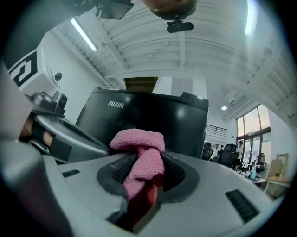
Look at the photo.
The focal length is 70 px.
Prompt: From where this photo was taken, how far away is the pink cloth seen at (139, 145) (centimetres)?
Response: 9.9 cm.

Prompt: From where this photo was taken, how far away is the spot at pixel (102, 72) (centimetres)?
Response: 254.5 cm.

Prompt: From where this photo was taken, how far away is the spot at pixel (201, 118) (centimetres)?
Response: 12.6 cm.

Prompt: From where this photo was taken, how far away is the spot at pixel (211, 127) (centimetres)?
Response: 541.9 cm.

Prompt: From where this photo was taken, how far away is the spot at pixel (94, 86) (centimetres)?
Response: 261.9 cm.

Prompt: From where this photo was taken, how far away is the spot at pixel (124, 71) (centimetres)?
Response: 203.4 cm.

